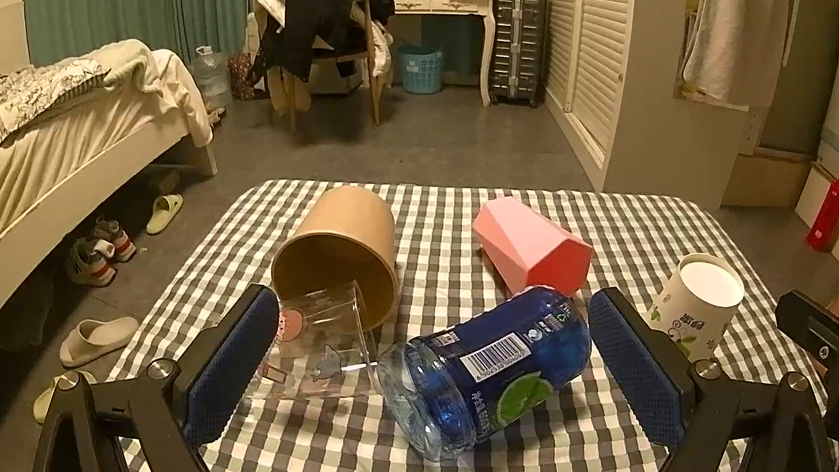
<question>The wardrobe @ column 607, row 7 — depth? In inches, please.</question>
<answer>53.6</answer>
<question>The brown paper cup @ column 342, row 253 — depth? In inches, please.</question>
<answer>10.2</answer>
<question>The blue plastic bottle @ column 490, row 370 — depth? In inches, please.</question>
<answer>6.5</answer>
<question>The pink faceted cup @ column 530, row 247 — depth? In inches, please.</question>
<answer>10.4</answer>
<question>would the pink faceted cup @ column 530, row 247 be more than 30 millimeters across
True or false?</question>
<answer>true</answer>
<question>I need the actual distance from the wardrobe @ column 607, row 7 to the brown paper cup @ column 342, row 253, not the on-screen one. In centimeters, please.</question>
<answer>157.1</answer>
